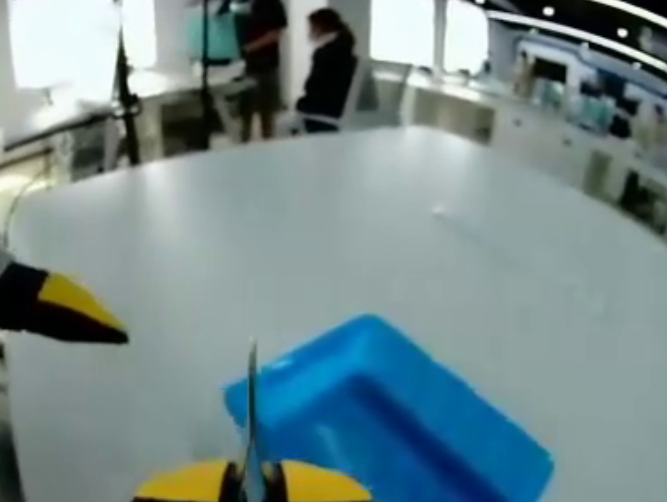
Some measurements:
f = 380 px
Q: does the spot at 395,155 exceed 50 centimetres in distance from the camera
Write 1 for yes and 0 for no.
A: 1
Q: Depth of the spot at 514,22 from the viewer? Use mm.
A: It's roughly 4610 millimetres from the lens.
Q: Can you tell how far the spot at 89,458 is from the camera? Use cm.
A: Roughly 18.0 centimetres from the viewpoint.
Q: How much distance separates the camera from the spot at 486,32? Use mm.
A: 4975 millimetres.
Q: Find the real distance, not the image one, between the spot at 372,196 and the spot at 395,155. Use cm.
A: 26.7 centimetres or so.
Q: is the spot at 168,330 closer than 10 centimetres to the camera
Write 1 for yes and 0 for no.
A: 0
